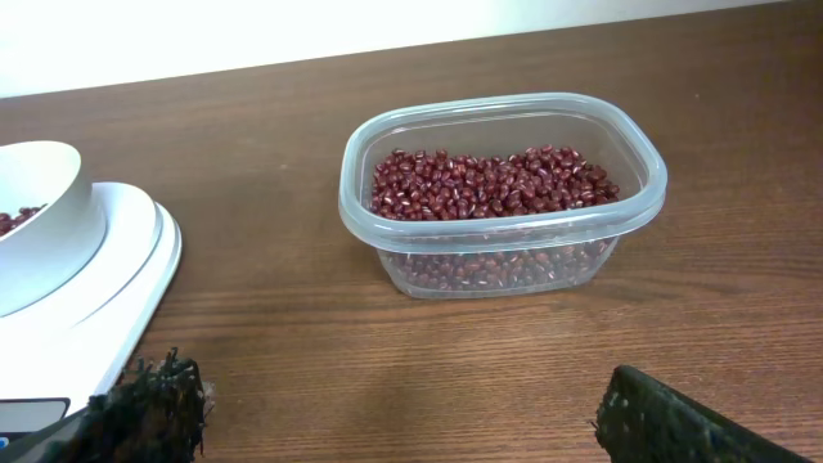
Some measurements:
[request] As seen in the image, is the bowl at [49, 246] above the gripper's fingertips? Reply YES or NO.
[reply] YES.
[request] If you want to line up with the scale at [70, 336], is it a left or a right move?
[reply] For the scale at [70, 336], it's left.
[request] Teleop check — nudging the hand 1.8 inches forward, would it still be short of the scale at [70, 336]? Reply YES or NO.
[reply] YES
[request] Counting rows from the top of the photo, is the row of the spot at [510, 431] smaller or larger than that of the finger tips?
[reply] The row number is larger for the spot at [510, 431].
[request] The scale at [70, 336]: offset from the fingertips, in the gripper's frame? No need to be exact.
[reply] It's 19 centimetres to the left, 8 centimetres down and 11 centimetres forward.
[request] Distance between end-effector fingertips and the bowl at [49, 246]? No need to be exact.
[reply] 22 centimetres away.
